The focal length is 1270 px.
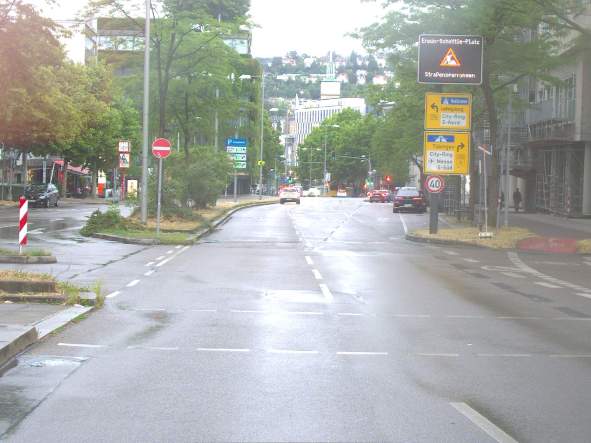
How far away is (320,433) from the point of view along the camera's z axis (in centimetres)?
839

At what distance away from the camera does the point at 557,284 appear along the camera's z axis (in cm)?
2404

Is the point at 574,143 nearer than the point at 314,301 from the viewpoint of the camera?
No

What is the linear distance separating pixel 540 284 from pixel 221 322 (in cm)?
1008

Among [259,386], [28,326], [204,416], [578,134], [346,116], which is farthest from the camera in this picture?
[578,134]

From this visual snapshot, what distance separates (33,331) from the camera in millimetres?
12433

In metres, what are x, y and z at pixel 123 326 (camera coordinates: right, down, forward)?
(-1.98, 1.20, 14.57)

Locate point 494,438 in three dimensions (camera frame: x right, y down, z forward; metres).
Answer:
(1.30, 1.41, 8.26)

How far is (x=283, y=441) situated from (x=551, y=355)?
5480mm

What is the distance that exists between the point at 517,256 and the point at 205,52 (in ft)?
64.9

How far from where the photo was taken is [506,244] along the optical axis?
3744 centimetres

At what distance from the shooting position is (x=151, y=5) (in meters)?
46.6

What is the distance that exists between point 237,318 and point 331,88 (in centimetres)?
2695

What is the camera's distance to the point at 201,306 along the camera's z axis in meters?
17.4

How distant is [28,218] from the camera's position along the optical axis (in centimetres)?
2724

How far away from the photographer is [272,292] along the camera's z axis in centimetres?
1983

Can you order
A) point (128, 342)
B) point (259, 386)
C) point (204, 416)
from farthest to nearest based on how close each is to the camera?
point (128, 342) > point (259, 386) > point (204, 416)

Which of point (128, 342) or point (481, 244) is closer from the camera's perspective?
point (128, 342)

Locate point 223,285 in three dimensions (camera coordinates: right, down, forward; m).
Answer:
(-1.22, 1.08, 21.30)

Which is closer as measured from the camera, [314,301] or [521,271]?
[314,301]

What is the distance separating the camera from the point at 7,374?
10.8 metres

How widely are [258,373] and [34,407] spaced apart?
251cm

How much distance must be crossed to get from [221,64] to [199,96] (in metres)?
7.31
